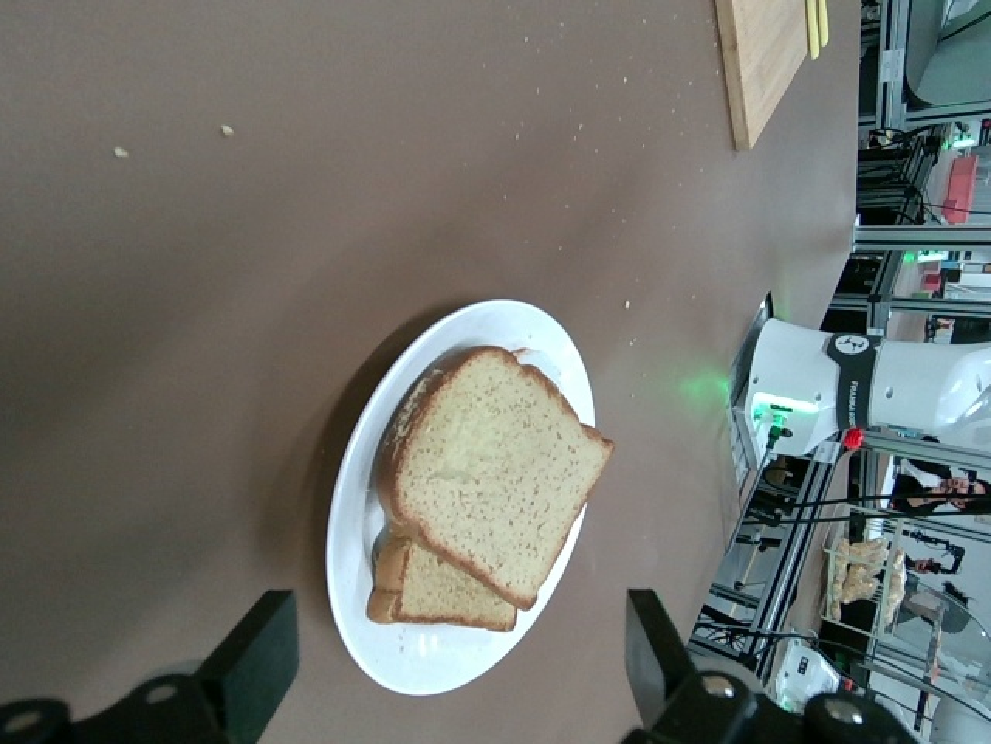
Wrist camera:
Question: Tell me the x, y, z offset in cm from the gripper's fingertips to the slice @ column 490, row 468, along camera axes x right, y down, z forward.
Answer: 0.5, -1.5, 15.0

